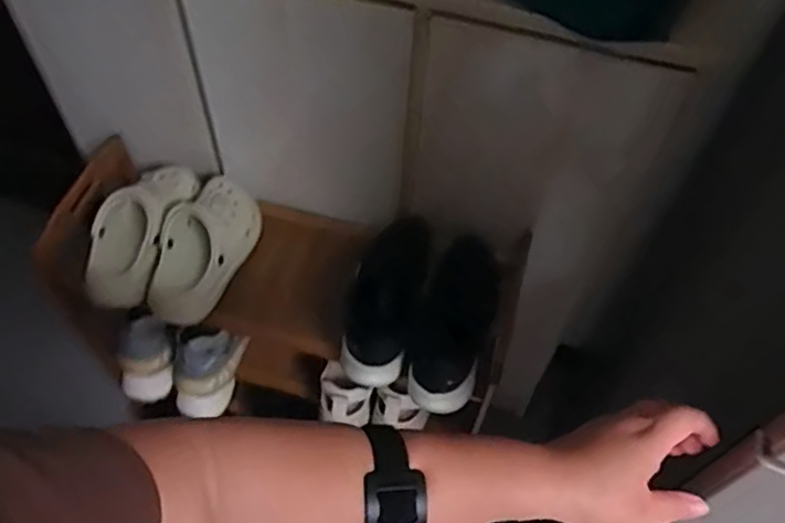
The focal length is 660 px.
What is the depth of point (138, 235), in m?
0.86
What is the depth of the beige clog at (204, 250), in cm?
92.3
